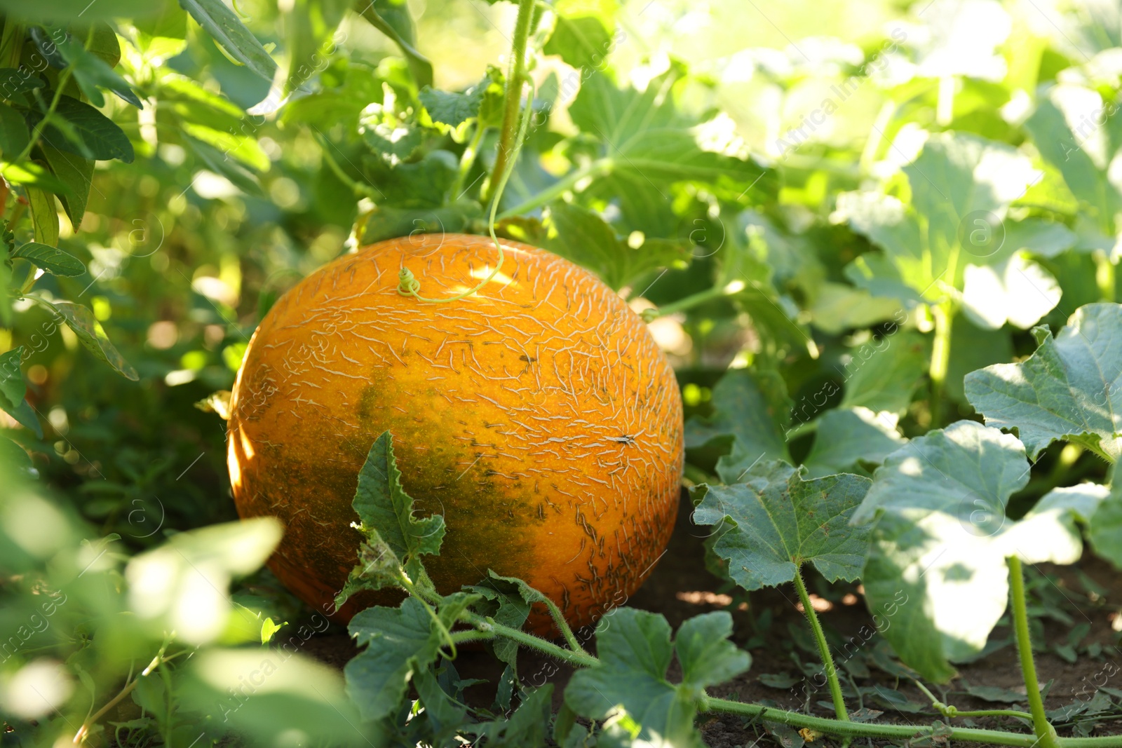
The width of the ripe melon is 20.0 cm.
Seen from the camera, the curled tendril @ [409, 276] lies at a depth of 50.2 cm.
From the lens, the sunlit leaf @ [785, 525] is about 49.2 cm away.
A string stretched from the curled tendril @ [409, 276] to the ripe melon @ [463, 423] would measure 7.1 cm.
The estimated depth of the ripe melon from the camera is 48.5 cm.
